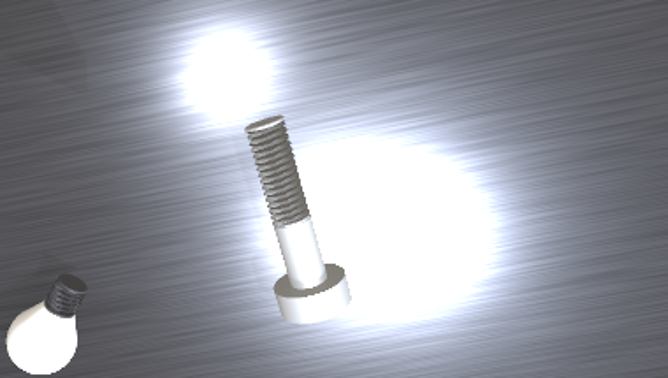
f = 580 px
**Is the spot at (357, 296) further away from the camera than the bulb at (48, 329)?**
yes

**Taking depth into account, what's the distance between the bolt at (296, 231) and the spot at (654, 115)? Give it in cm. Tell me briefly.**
15 cm or so.

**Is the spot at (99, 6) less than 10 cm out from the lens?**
no

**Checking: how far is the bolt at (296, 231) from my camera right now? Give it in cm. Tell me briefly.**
23 cm.

